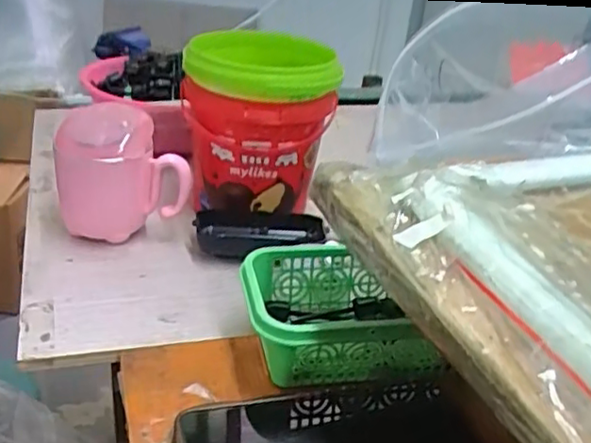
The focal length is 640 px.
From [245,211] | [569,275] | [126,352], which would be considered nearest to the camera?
[569,275]

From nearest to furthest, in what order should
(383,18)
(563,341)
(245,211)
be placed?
1. (563,341)
2. (245,211)
3. (383,18)

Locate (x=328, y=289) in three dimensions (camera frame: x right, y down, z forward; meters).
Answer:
(0.023, 0.048, 0.453)

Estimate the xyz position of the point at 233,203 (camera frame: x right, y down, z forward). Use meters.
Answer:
(-0.054, -0.016, 0.546)

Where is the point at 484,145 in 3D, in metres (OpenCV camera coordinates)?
(0.129, -0.052, 0.446)

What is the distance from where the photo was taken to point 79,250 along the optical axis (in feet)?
1.693

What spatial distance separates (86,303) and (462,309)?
297 mm

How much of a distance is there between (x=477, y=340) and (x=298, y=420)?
0.626 feet

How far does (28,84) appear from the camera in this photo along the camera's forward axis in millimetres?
1725

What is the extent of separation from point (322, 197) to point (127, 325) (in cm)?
17.4

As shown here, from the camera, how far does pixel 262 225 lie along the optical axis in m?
0.551

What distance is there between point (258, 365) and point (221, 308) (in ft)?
0.190

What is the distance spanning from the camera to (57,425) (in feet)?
2.333

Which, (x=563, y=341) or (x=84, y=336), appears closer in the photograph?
(x=563, y=341)

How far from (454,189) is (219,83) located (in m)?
0.267

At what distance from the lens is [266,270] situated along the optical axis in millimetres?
432

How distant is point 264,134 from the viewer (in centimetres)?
50.7

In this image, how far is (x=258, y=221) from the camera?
0.550 m

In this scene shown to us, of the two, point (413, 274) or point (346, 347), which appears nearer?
point (413, 274)

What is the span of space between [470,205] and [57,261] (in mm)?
331

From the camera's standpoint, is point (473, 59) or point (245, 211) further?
point (473, 59)

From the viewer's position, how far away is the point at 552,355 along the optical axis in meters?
0.225

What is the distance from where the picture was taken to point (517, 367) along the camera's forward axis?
22.9 cm
